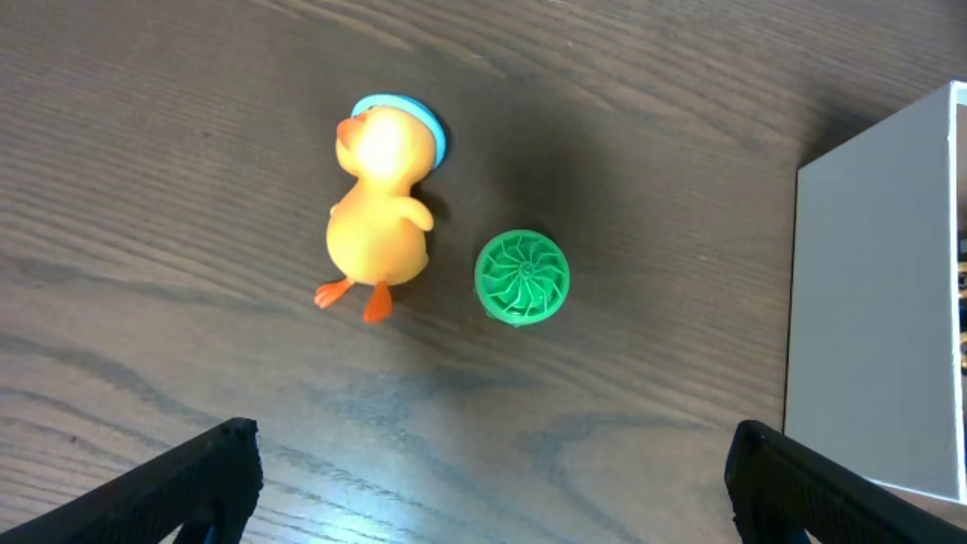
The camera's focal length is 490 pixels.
How far must I push the gripper forward so the fingertips line up with the green toy?
Options: 6.4 inches | 12.9 inches
Answer: 6.4 inches
How far must I push the gripper forward so the fingertips line up with the duck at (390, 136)?
Options: 7.3 inches | 14.3 inches | 28.0 inches
Answer: 7.3 inches
hmm, the duck... left of my hand or right?
Options: left | right
Answer: left
Does the direction the gripper faces take it within 1 inch of the green toy?
Options: No | Yes
Answer: No
